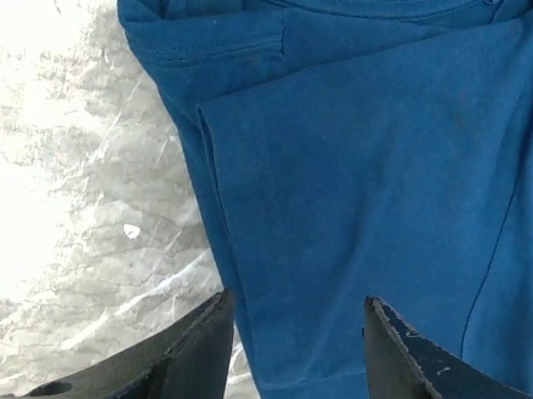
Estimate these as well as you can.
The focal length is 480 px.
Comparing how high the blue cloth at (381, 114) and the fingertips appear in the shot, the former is higher.
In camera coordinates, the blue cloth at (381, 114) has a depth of 231 mm.
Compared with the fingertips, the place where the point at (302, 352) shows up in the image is lower.
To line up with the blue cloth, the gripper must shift right.
